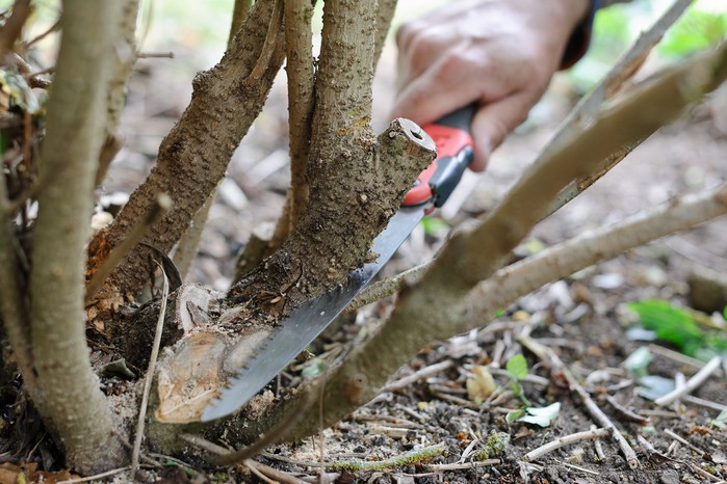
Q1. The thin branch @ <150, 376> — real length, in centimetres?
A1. 10.6 centimetres

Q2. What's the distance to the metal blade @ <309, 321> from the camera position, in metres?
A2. 0.555 metres

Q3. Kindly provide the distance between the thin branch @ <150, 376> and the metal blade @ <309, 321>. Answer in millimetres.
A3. 87 millimetres

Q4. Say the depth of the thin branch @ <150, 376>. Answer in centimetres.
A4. 52.8 centimetres

